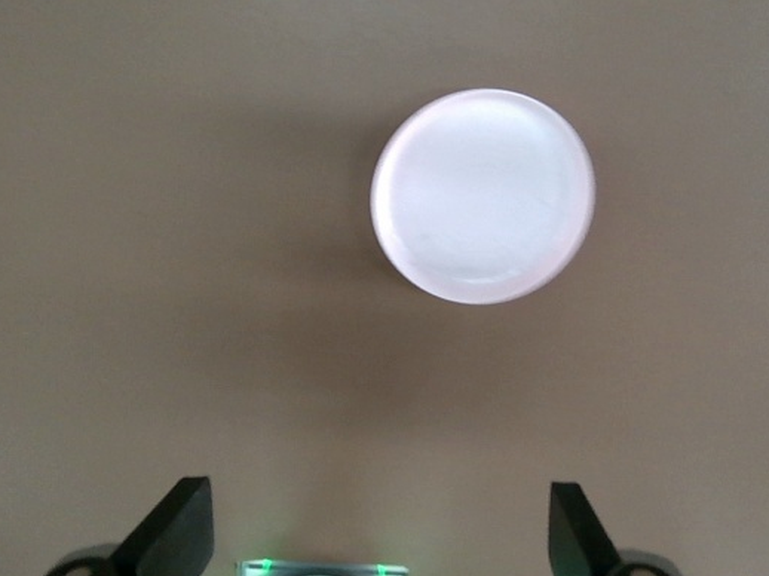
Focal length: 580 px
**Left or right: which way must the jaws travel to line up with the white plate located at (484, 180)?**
That's right.

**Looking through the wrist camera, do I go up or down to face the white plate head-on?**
Go up.

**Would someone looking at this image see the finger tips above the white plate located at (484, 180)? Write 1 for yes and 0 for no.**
0.

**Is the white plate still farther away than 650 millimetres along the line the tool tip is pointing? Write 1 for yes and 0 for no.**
0

